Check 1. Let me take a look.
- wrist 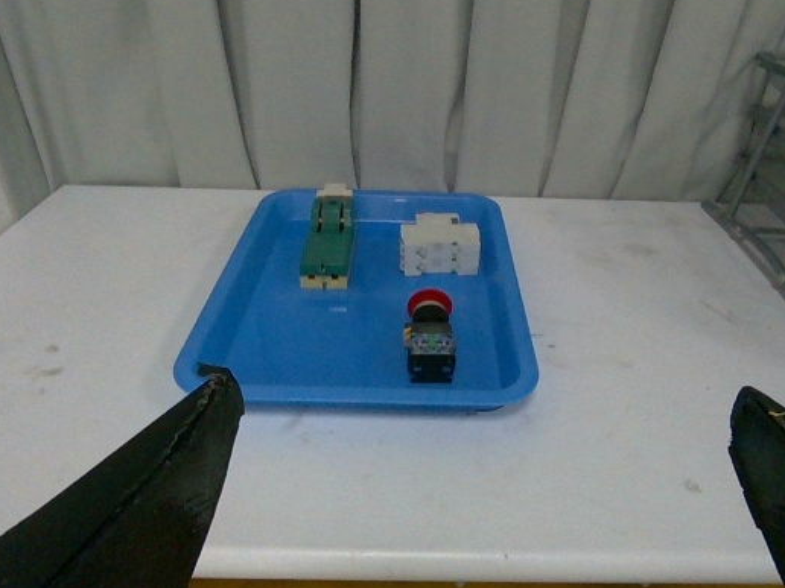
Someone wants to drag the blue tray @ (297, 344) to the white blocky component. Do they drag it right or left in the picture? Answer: right
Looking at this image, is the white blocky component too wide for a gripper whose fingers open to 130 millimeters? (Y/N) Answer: N
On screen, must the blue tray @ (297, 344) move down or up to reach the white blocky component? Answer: up
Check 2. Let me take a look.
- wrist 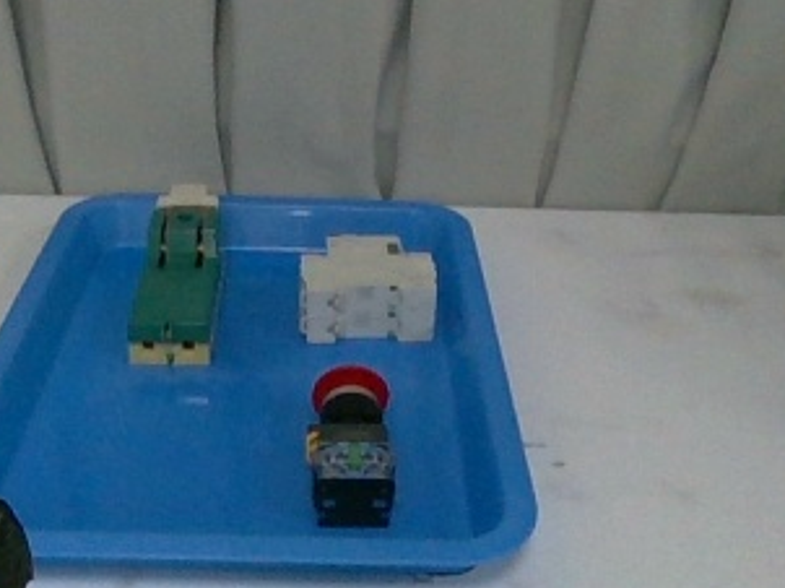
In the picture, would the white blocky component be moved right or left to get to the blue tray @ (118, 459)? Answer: left
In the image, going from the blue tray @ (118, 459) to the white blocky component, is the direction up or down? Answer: up
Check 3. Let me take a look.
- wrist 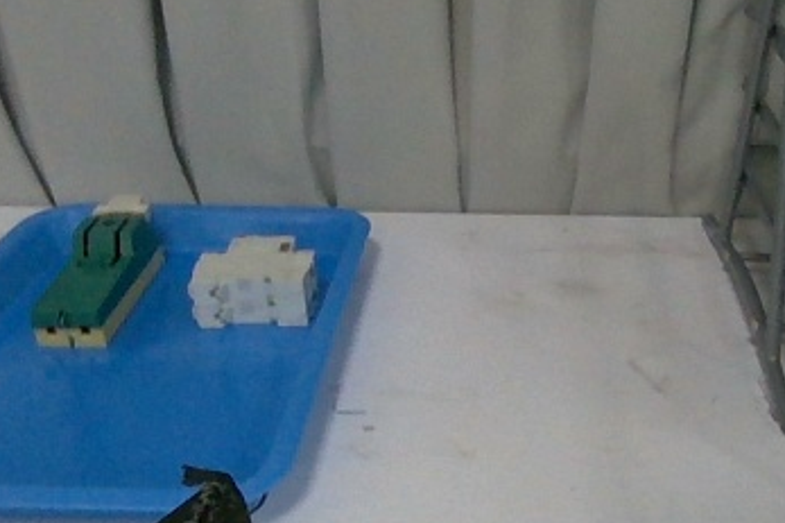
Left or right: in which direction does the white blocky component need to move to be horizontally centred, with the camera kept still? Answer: right
